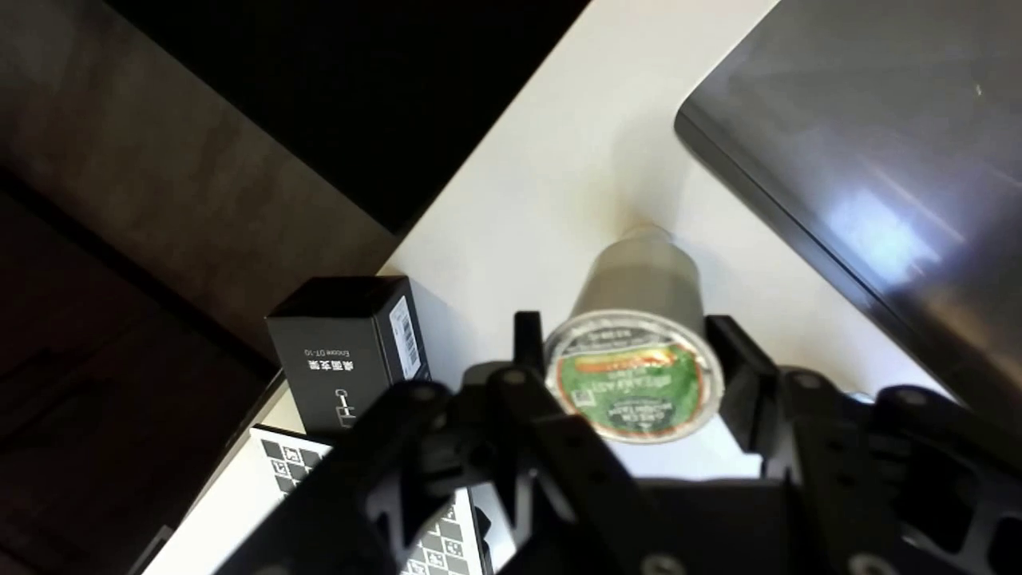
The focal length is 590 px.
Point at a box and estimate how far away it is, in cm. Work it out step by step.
Pixel: (342, 343)
Opposite edges: (284, 370), (418, 321)
Span in pixels = √((418 − 284)² + (370 − 321)²) = 143 px
Physical span ≈ 10.6 cm
Depth = focal length × physical span / span in pixels = 590 × 10.6 / 143 = 43.7 cm
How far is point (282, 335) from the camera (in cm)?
42.8
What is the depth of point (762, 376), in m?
0.130
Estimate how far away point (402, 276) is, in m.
0.459
